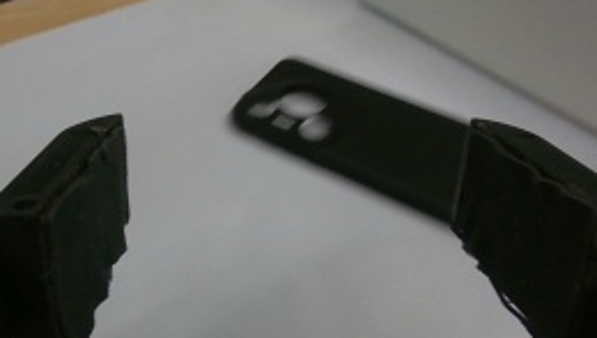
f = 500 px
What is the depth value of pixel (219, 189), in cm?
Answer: about 25.9cm
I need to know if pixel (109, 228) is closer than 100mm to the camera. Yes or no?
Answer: yes
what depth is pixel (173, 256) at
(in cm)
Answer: about 22.9cm
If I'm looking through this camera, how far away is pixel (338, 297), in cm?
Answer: about 22.7cm
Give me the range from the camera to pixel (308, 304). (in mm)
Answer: about 222mm
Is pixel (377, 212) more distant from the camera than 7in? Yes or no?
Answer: yes
